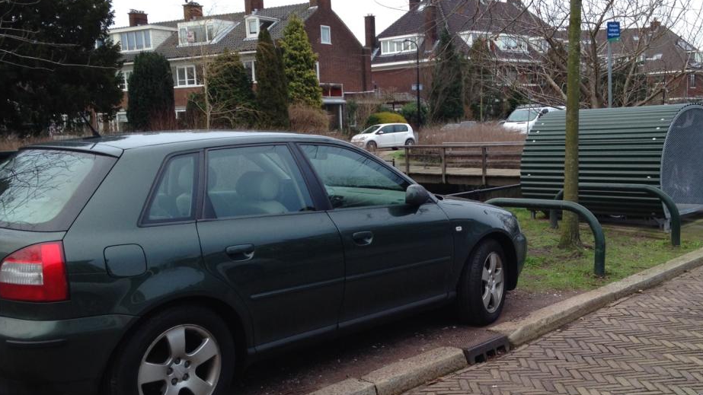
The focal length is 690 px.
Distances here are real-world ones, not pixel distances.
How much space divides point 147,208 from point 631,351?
3.70 meters

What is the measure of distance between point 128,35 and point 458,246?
5323 centimetres

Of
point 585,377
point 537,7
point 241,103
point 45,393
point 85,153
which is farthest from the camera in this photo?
point 241,103

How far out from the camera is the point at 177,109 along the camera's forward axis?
1786 inches

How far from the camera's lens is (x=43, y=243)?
333cm

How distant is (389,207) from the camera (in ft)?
16.1

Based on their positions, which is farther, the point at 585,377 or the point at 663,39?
the point at 663,39

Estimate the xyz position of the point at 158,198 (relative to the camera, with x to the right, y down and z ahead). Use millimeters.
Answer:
(-1044, 4, 3769)

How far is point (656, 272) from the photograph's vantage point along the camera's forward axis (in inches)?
288

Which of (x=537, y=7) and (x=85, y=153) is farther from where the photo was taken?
(x=537, y=7)

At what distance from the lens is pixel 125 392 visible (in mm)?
3423

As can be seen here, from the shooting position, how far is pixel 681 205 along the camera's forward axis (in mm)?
10297

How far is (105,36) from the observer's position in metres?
22.9

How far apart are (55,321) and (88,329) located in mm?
153

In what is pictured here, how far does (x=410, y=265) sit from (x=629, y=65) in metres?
12.8

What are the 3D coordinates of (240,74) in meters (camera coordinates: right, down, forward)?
(-5.56, -6.18, 34.63)

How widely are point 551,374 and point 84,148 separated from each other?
335 centimetres

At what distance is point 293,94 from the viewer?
41320 millimetres

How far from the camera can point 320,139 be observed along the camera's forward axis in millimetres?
4802

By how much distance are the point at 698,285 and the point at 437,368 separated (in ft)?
12.9

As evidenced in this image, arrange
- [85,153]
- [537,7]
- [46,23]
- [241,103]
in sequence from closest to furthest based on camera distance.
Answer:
[85,153]
[537,7]
[46,23]
[241,103]

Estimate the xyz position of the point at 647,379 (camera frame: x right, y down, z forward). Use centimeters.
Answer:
(199, 123, 460)

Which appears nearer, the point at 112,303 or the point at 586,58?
the point at 112,303
